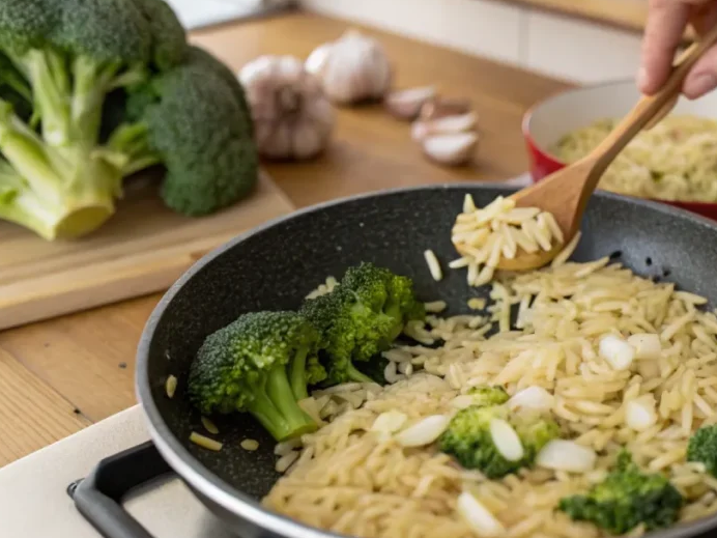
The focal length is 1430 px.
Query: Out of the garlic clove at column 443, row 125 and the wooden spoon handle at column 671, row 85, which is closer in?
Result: the wooden spoon handle
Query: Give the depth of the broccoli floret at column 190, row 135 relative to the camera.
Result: about 732 millimetres
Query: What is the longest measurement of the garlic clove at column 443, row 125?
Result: about 38 millimetres
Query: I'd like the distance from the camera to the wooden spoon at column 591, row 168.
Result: about 646 millimetres
